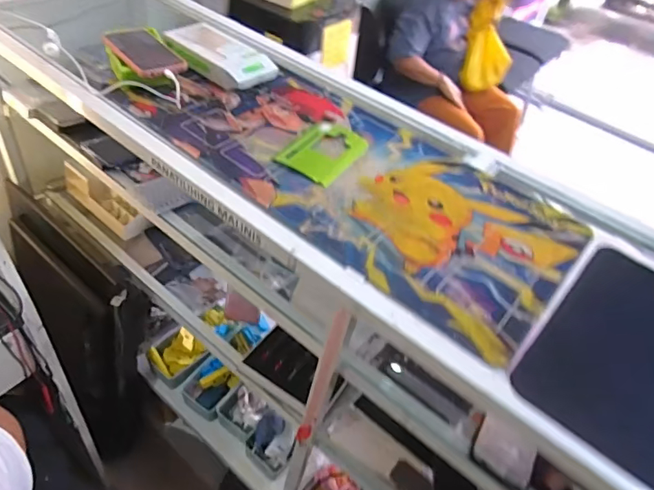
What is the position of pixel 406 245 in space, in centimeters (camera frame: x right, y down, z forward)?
(9.4, 0.1, 59.4)

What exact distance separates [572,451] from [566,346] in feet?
0.380

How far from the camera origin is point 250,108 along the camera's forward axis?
2.434ft

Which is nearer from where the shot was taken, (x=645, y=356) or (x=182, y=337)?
(x=645, y=356)

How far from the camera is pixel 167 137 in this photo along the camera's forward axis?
26.14 inches

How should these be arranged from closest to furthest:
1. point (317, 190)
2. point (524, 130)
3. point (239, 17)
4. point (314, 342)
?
point (317, 190), point (314, 342), point (239, 17), point (524, 130)

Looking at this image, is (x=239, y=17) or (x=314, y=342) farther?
(x=239, y=17)

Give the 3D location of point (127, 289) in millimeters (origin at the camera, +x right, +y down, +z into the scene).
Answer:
(-386, 87, 918)

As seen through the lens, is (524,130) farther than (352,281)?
Yes

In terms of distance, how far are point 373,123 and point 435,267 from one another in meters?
0.297

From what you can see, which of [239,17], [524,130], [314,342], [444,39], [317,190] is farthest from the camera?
[524,130]

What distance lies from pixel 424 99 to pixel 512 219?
4.459 ft

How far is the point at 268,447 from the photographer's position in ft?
3.522

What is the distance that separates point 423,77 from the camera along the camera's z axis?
5.978 feet

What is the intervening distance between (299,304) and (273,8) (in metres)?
0.684

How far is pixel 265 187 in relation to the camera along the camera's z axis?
0.620 metres

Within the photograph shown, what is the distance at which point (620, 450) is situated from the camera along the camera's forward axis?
45.0cm

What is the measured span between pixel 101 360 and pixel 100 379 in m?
0.081

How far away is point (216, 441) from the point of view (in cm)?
114.6

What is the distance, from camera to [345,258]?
1.845 feet

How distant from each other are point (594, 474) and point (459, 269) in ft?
0.754

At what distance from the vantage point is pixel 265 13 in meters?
1.109

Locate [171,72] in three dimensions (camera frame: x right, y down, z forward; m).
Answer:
(-0.231, -0.255, 0.709)
